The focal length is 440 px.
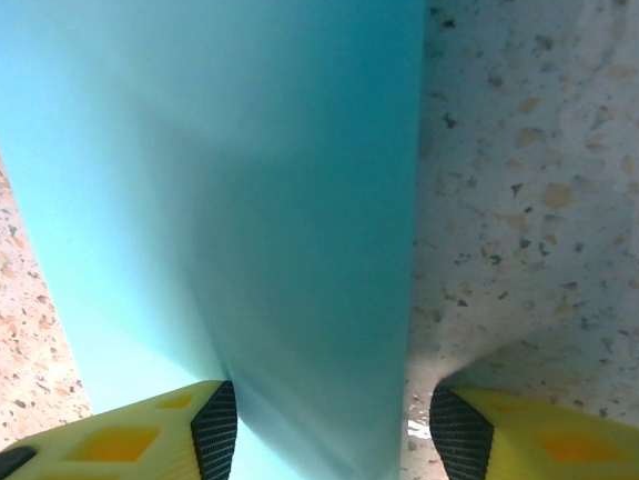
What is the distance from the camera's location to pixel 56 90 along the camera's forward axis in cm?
8.0

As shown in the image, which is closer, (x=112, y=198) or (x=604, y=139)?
(x=604, y=139)

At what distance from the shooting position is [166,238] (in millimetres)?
88

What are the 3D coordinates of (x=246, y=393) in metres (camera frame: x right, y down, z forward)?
(-0.017, 0.035, 0.100)

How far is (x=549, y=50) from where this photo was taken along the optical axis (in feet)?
0.186

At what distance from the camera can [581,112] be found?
2.32 inches

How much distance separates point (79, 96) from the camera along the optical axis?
8.0cm

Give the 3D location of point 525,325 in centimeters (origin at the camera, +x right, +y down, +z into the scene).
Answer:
(3.7, 1.5, 7.6)

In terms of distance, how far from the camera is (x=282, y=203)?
0.077 m

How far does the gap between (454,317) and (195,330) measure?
0.055 meters

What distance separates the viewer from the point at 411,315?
3.20 inches

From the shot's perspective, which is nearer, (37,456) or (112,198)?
(37,456)

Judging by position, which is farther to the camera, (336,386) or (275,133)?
(336,386)

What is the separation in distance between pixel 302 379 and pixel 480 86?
0.067 meters

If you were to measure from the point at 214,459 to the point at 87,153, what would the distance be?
0.063 m

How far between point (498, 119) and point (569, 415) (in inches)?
1.96

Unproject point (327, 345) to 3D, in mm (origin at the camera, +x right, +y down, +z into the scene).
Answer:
(2, 21, 88)

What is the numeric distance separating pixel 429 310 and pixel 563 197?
0.030m

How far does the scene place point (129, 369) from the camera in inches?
4.35

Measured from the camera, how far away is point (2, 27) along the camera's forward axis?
7.8cm

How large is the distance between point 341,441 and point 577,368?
0.053m
